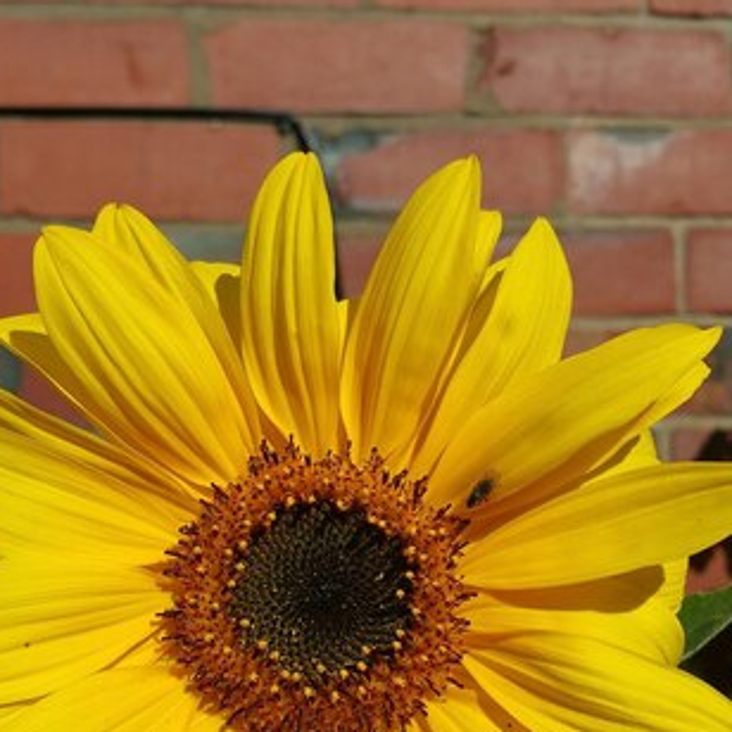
(1) Need depth of pixel 81,124 from the camera. Use meters.
Solution: 1.77 m
(2) Between the red brick at 131,167 and pixel 81,124, how far is it, in meters?
Solution: 0.05 m
(3) In three-dimensional space, how far apart are pixel 704,148 and pixel 459,331, in meters?
Solution: 1.14 m
(4) From where this photo was taken, how far away is the red brick at 131,167, in meters?
Solution: 1.78 m
(5) How far from the camera would you say pixel 459,331 is, in meters?
Solution: 0.81 m
